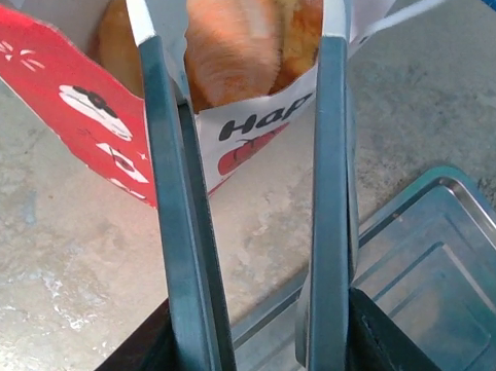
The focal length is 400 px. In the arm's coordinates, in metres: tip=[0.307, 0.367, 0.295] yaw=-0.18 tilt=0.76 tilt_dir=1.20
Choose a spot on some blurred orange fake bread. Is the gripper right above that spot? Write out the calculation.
Blurred orange fake bread: pixel (234, 32)
Going straight down, the gripper lands at: (214, 289)
Gap right in the picture ≈ 0.003 m
Gap up in the picture ≈ 0.165 m
Picture right, in the arm's axes = (cos(yaw), sin(yaw)) = (cos(-0.18), sin(-0.18)) = (0.984, -0.179)
Picture up, in the arm's axes = (-sin(yaw), cos(yaw)) = (0.179, 0.984)
Move = gap right · picture right + gap up · picture up = 0.003 · (0.984, -0.179) + 0.165 · (0.179, 0.984) = (0.032, 0.162) m
New position = tip + move = (0.307, 0.367) + (0.032, 0.162) = (0.339, 0.529) m
Length of the move = √(0.032² + 0.162²) = 0.165 m
Lined up (within 0.02 m)? 0.165 ≥ 0.02, so no
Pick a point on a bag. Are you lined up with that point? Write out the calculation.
Bag: pixel (34, 63)
Going straight down, the gripper lands at: (214, 289)
Gap right in the picture ≈ -0.082 m
Gap up in the picture ≈ 0.090 m
Picture right, in the arm's axes = (cos(yaw), sin(yaw)) = (cos(-0.18), sin(-0.18)) = (0.984, -0.179)
Picture up, in the arm's axes = (-sin(yaw), cos(yaw)) = (0.179, 0.984)
Move = gap right · picture right + gap up · picture up = -0.082 · (0.984, -0.179) + 0.090 · (0.179, 0.984) = (-0.065, 0.103) m
New position = tip + move = (0.307, 0.367) + (-0.065, 0.103) = (0.242, 0.470) m
Length of the move = √((-0.065)² + 0.103²) = 0.122 m
Lined up (within 0.02 m)? 0.122 ≥ 0.02, so no
